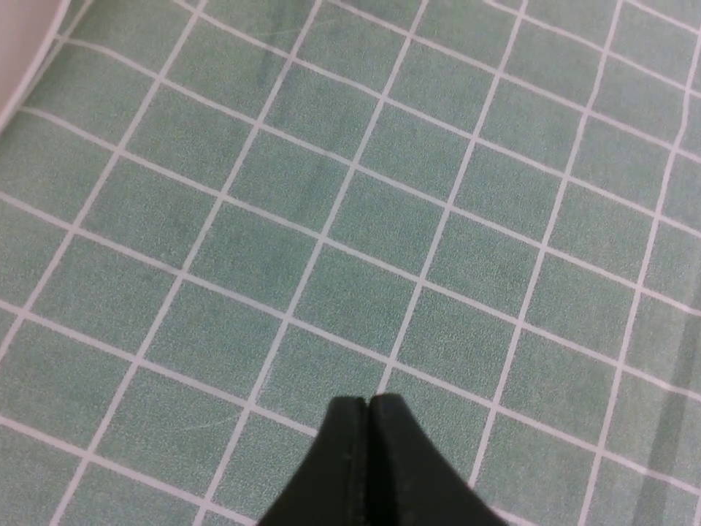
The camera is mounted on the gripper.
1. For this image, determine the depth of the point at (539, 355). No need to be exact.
About 30 cm
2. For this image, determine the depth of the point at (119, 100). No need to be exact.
About 30 cm
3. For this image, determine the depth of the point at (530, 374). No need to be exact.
About 29 cm
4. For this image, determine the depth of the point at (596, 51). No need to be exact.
About 36 cm
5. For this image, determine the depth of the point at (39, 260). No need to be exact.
About 27 cm
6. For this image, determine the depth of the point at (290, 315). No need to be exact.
About 28 cm
